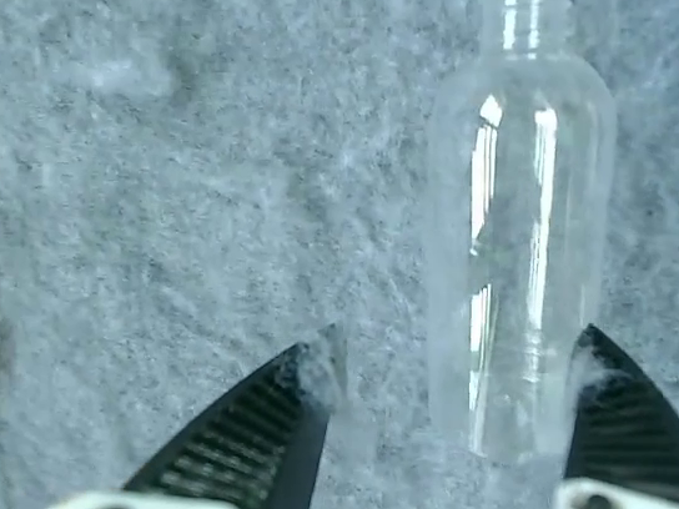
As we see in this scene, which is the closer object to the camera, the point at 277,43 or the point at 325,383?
the point at 325,383

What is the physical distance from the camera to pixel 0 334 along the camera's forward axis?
0.688 feet

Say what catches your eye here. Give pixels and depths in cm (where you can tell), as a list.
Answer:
- grey felt table cover (152, 208): 17.8 cm
- clear round-shouldered plastic bottle (519, 246)

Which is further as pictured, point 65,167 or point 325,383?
point 65,167

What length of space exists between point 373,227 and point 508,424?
0.256 feet

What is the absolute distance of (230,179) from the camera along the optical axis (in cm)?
16.9

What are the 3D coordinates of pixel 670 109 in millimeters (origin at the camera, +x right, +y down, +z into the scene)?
(83, -36, 138)

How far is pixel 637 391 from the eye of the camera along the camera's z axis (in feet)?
0.33

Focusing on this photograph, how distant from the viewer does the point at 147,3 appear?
155 millimetres

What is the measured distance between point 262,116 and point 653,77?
4.01 inches

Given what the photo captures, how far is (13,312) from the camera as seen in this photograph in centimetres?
20.5

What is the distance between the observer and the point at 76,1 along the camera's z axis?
159 millimetres

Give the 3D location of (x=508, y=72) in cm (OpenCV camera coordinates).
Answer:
(4.3, -4.6, 14.3)

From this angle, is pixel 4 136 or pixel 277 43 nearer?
pixel 277 43

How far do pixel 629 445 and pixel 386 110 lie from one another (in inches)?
3.98

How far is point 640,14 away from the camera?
0.435 feet

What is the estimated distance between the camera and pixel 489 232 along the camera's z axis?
0.16 metres

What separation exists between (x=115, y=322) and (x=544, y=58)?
15.8 centimetres
